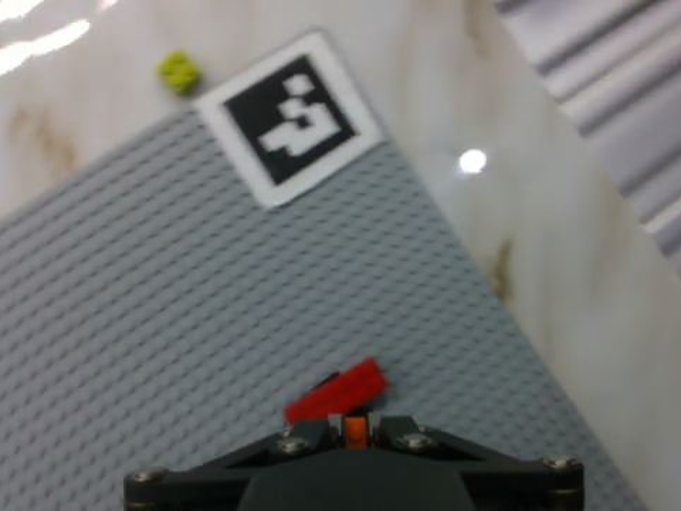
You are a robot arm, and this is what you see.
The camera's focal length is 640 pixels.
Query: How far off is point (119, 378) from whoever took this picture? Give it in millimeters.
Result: 310 mm
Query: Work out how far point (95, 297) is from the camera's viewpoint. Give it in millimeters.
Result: 312 mm
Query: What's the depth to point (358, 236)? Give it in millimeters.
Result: 323 mm
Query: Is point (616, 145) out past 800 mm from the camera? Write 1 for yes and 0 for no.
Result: 0
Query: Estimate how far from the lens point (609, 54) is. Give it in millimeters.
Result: 342 mm
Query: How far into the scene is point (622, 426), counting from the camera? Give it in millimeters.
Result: 329 mm
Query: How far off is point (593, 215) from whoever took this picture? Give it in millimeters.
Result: 334 mm
